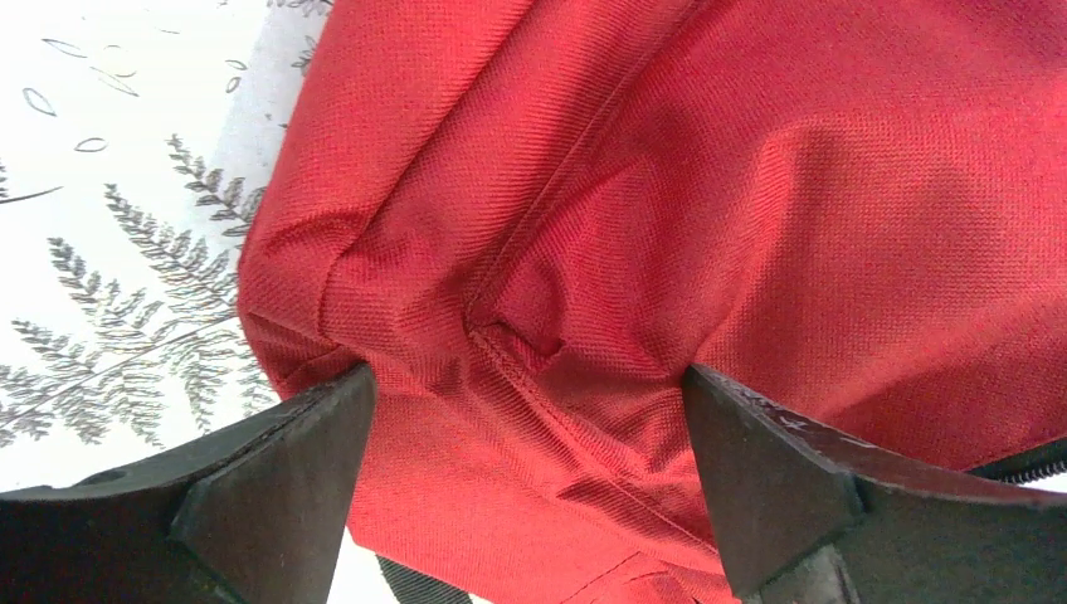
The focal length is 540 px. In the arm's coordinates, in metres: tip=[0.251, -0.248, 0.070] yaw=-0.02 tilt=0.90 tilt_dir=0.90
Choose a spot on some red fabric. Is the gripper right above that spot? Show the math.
Red fabric: pixel (755, 189)
Spot straight below the gripper: (528, 376)
Gap right in the picture ≈ 0.035 m
Gap up in the picture ≈ 0.051 m
Picture right, in the arm's axes = (cos(yaw), sin(yaw)) = (cos(-0.02), sin(-0.02)) = (1.000, -0.020)
Picture up, in the arm's axes = (-sin(yaw), cos(yaw)) = (0.020, 1.000)
Move = gap right · picture right + gap up · picture up = 0.035 · (1.000, -0.020) + 0.051 · (0.020, 1.000) = (0.036, 0.050) m
Goal = tip + move = (0.251, -0.248) + (0.036, 0.050) = (0.287, -0.198) m
Distance to move = √(0.036² + 0.050²) = 0.062 m
Lined up (within 0.02 m)? 0.062 ≥ 0.02, so no
